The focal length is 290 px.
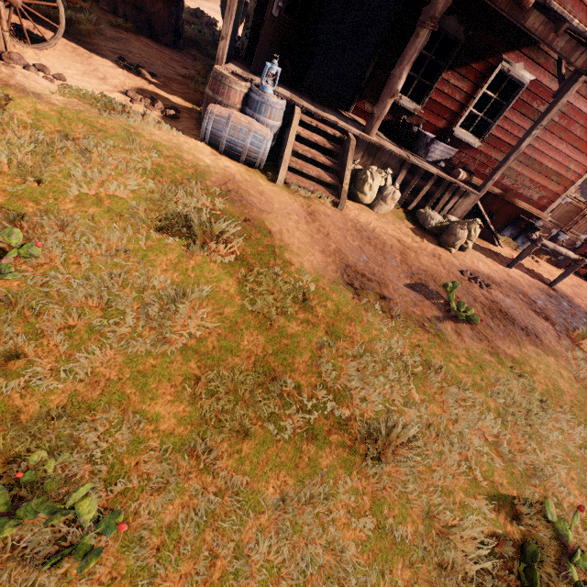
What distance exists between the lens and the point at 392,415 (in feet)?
9.15

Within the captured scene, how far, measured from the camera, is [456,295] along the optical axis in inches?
191

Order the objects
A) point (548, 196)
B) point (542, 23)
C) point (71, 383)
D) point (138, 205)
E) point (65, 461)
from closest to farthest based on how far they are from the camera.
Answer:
point (65, 461) < point (71, 383) < point (138, 205) < point (542, 23) < point (548, 196)

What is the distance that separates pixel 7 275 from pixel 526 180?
11.4 metres

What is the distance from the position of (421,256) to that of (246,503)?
15.6 feet

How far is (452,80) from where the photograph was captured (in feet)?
22.8

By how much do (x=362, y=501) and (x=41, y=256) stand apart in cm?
334

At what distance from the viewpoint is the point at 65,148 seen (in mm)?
3025

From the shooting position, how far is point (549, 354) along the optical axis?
4.82 m

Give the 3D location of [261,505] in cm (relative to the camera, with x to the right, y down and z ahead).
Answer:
(-23, 154, 213)

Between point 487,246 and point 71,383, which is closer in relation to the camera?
point 71,383

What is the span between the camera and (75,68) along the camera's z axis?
4676 mm

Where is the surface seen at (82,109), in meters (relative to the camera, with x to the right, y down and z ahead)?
(-2.63, -2.29, 3.66)

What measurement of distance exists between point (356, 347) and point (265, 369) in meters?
1.08

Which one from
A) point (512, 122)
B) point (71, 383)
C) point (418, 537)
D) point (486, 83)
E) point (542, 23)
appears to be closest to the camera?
point (71, 383)

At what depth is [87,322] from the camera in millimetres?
2379

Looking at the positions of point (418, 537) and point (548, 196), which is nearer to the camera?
point (418, 537)

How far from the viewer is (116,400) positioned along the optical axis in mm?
2201

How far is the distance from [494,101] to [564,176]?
251 inches

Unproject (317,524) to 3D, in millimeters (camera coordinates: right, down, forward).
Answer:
(181, 1713, 2180)

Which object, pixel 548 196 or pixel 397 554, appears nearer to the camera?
pixel 397 554

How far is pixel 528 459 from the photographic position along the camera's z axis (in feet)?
10.2

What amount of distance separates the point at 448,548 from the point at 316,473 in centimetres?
113
